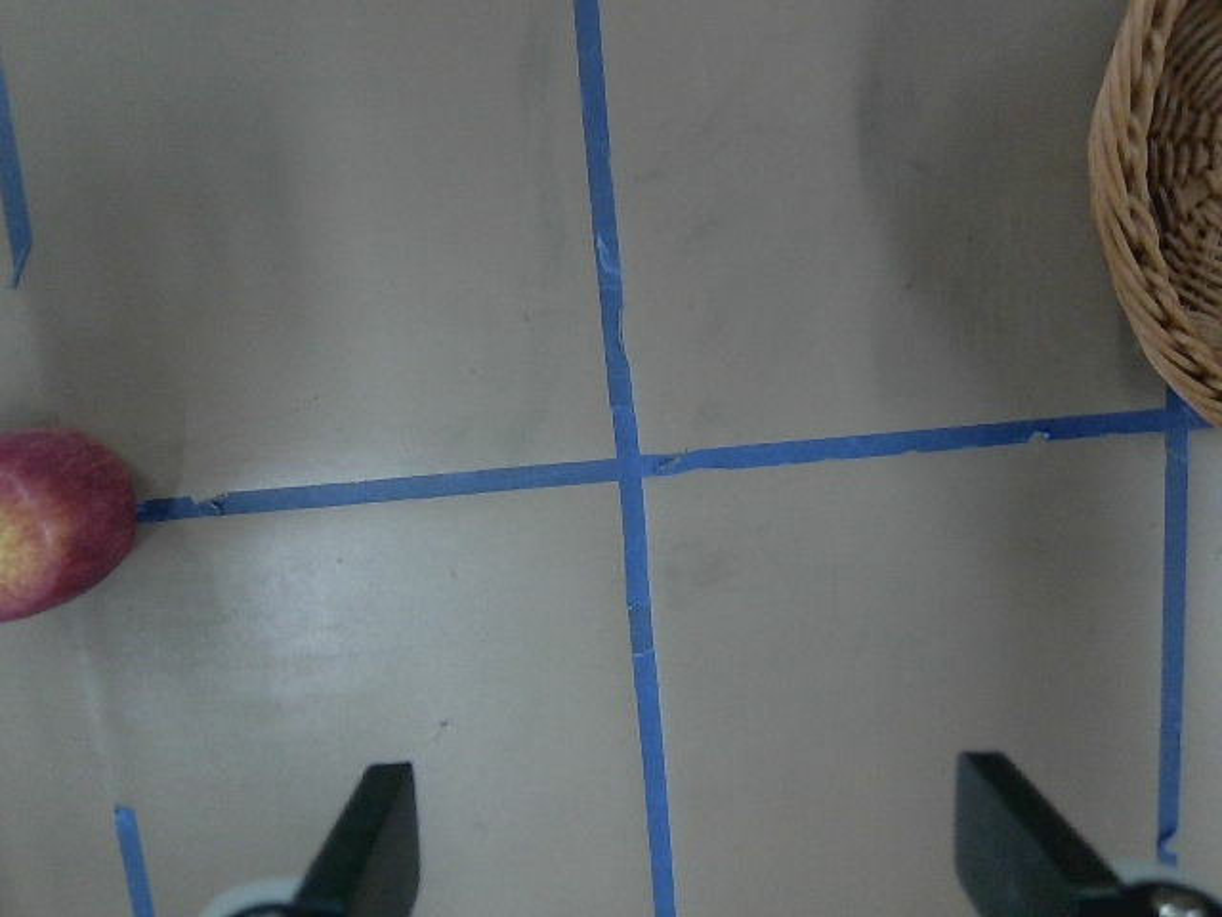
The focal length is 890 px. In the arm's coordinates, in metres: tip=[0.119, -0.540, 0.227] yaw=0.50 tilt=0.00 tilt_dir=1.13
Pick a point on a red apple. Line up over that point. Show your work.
Red apple: pixel (65, 488)
Where the gripper would land: (642, 532)
Offset right in the picture ≈ -0.225 m
Offset up in the picture ≈ 0.032 m
Picture right, in the arm's axes = (cos(yaw), sin(yaw)) = (cos(0.50), sin(0.50)) = (0.878, 0.479)
Picture up, in the arm's axes = (-sin(yaw), cos(yaw)) = (-0.479, 0.878)
Move = offset right * picture right + offset up * picture up = -0.225 * (0.878, 0.479) + 0.032 * (-0.479, 0.878) = (-0.213, -0.080) m
Goal = tip + move = (0.119, -0.540) + (-0.213, -0.080) = (-0.094, -0.620) m
Distance to move = sqrt((-0.213)^2 + (-0.080)^2) = 0.228 m
Already lined up (within 0.02 m)? 0.228 >= 0.02, so no
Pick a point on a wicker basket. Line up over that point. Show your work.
Wicker basket: pixel (1152, 268)
Where the gripper would land: (642, 532)
Offset right in the picture ≈ 0.176 m
Offset up in the picture ≈ 0.102 m
Picture right, in the arm's axes = (cos(yaw), sin(yaw)) = (cos(0.50), sin(0.50)) = (0.878, 0.479)
Picture up, in the arm's axes = (-sin(yaw), cos(yaw)) = (-0.479, 0.878)
Move = offset right * picture right + offset up * picture up = 0.176 * (0.878, 0.479) + 0.102 * (-0.479, 0.878) = (0.106, 0.174) m
Goal = tip + move = (0.119, -0.540) + (0.106, 0.174) = (0.225, -0.366) m
Distance to move = sqrt(0.106^2 + 0.174^2) = 0.204 m
Already lined up (within 0.02 m)? 0.204 >= 0.02, so no
